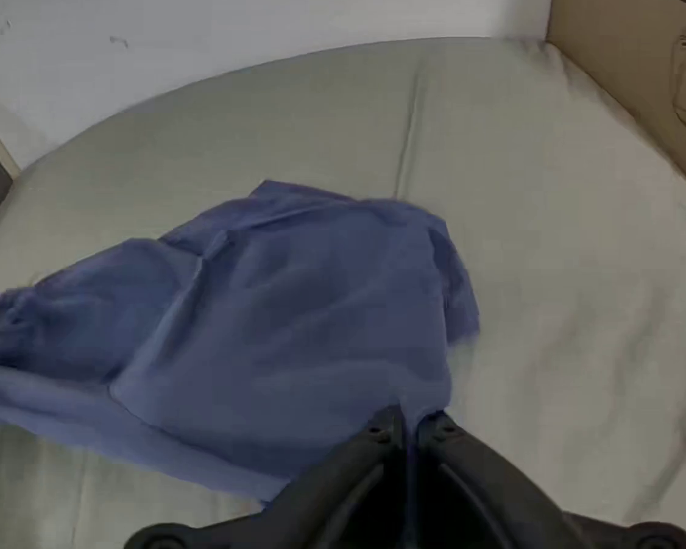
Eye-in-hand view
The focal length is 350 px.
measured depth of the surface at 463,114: 36.7 cm
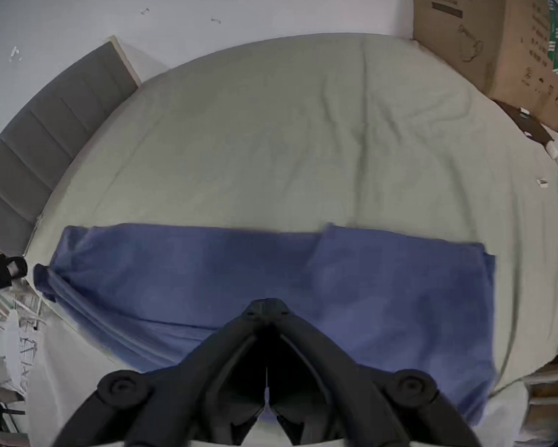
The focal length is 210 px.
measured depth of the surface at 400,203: 20.3 cm
